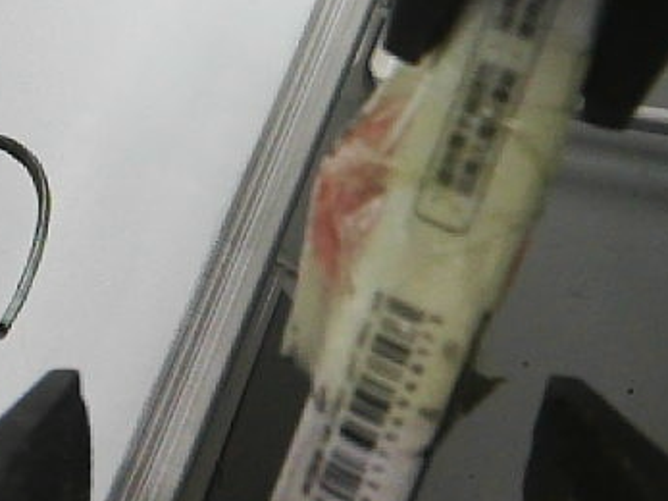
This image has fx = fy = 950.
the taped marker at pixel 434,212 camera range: 9.6 cm
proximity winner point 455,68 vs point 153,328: point 455,68
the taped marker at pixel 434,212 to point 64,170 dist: 18.5 cm
